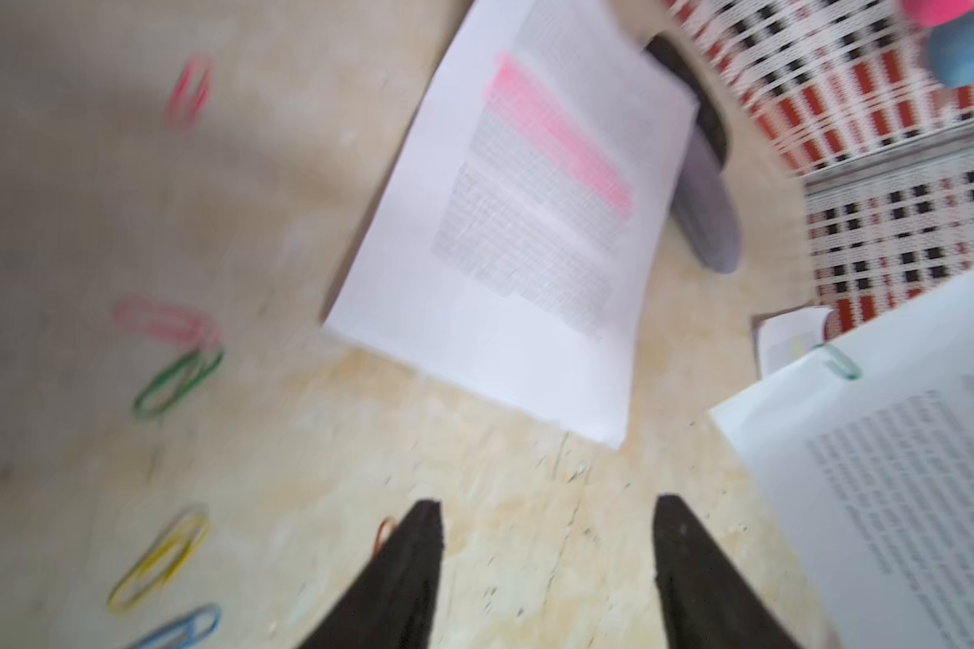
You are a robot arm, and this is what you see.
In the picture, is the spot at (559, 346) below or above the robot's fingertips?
above
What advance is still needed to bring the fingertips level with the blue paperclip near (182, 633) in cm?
1.1 cm
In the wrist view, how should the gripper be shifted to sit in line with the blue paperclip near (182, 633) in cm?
left 11.7 cm, down 6.7 cm
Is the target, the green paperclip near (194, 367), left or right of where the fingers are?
left
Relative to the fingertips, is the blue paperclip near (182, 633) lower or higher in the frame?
lower
